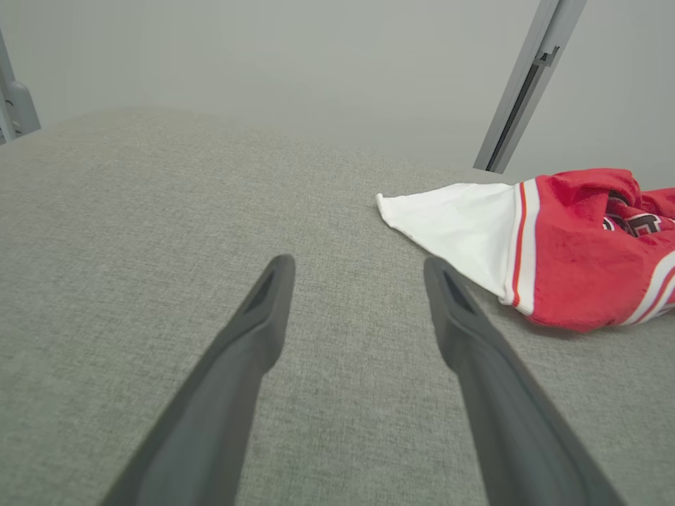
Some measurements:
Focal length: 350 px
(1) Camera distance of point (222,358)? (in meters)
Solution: Somewhere near 0.074 meters.
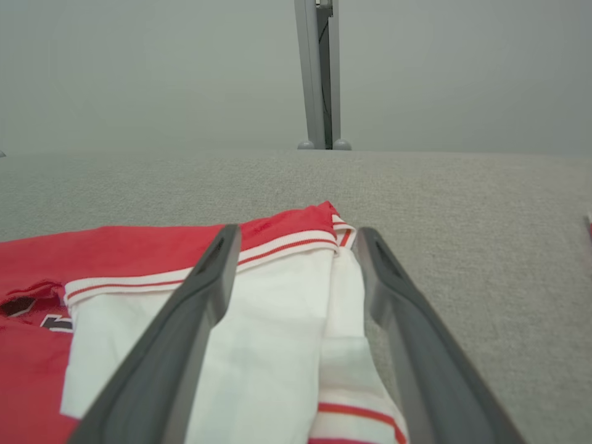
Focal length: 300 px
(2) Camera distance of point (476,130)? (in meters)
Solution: Somewhere near 0.564 meters.
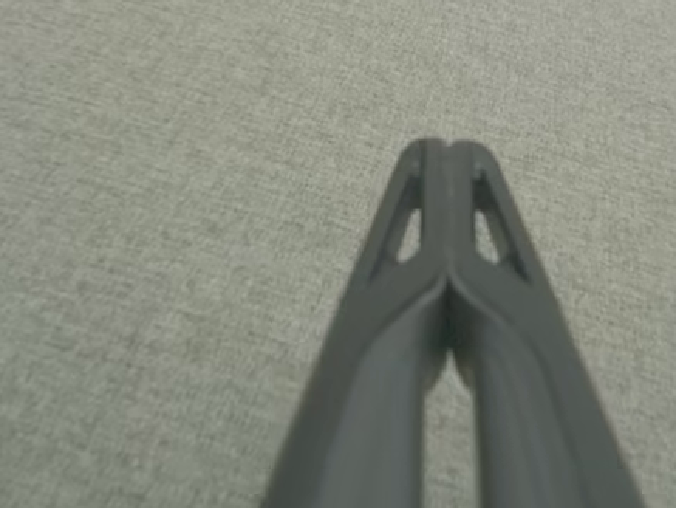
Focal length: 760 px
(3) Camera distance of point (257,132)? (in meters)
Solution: Somewhere near 0.205 meters.
